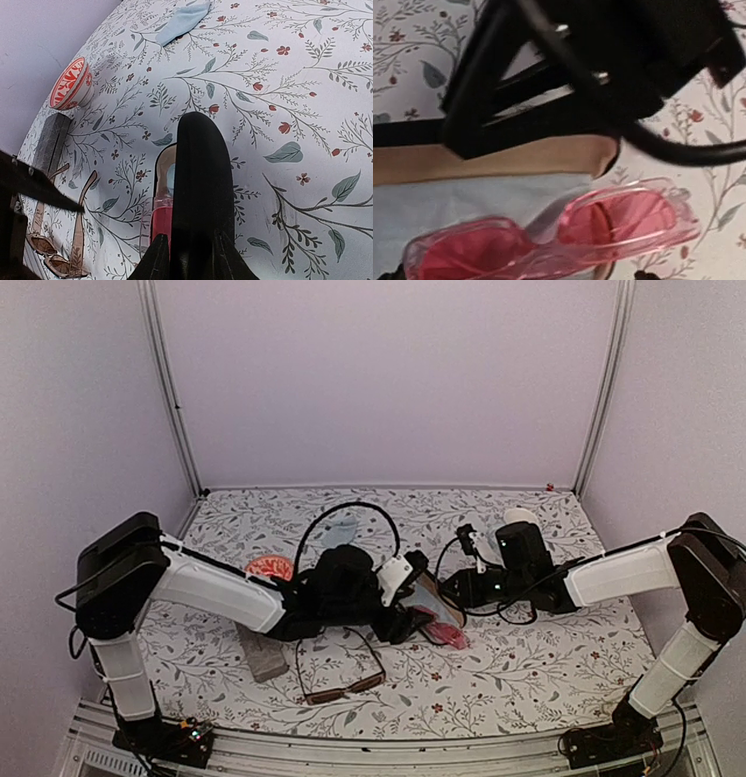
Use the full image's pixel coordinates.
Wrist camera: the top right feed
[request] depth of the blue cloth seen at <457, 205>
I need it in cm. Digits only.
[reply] 19
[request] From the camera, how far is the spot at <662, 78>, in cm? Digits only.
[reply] 12
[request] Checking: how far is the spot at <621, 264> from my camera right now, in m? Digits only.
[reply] 0.20
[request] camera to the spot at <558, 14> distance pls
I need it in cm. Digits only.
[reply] 10
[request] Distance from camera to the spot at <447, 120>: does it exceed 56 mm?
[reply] yes
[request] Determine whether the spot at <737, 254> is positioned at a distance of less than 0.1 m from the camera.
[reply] no
